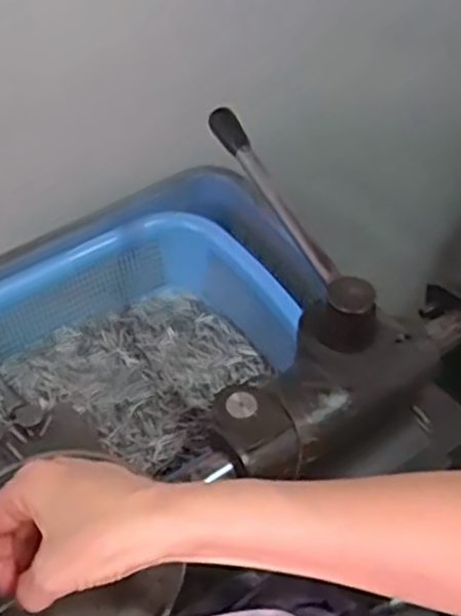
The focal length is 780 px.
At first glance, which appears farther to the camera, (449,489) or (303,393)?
(303,393)

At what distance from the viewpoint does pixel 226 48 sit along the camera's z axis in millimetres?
1166

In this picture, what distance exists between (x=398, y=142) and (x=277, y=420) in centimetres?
86.4

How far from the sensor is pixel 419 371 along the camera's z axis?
1.579ft

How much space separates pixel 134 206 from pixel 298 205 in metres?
0.48

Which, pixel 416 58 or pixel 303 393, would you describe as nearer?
pixel 303 393

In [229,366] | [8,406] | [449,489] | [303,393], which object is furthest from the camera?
[229,366]

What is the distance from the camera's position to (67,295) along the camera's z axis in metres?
0.74

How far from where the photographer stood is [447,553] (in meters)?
0.31

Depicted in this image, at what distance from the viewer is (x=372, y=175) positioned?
1215 mm

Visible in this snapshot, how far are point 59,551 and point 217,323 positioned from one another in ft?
1.37

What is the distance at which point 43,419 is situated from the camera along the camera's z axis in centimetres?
54.5

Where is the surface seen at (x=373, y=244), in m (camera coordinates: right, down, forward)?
(0.233, -0.103, 1.266)

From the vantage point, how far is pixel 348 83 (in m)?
1.18

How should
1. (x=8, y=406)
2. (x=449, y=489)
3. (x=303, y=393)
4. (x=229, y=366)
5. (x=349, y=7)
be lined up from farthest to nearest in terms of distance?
1. (x=349, y=7)
2. (x=229, y=366)
3. (x=8, y=406)
4. (x=303, y=393)
5. (x=449, y=489)

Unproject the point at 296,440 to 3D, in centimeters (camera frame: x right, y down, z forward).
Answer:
(3.9, 7.7, 44.5)

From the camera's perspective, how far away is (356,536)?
1.073 feet

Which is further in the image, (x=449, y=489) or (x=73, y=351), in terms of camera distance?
(x=73, y=351)

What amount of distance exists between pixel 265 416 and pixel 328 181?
2.705 feet

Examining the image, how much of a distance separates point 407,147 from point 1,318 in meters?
0.74

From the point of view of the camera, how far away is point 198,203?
767 millimetres

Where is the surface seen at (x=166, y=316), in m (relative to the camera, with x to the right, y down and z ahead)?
(-0.063, 0.009, 0.770)

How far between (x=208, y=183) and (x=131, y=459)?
276 millimetres
